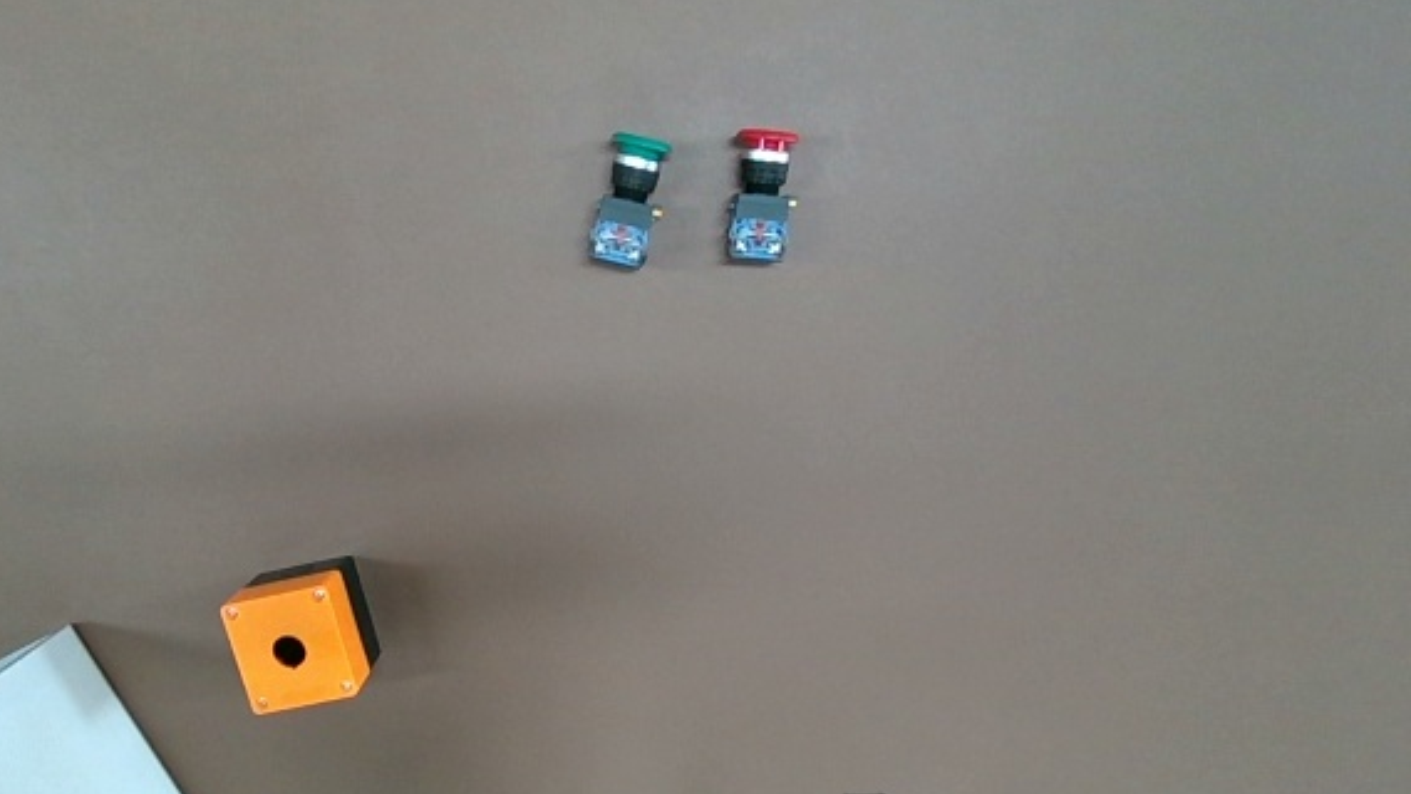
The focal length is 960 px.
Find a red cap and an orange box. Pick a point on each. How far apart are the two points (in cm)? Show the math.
Red cap: at (757, 137), depth ~ 58.1 cm
Orange box: at (301, 628), depth ~ 61.4 cm
Difference across the image ~ 41.8 cm
Depth difference = 61.4 - 58.1 = 3.3 cm
Total distance = sqrt(difference across the image**2 + depth difference**2) = sqrt(41.8**2 + 3.3**2) = 41.9 cm
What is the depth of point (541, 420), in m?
0.647
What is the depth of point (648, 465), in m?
0.653
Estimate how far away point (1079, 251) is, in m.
0.618
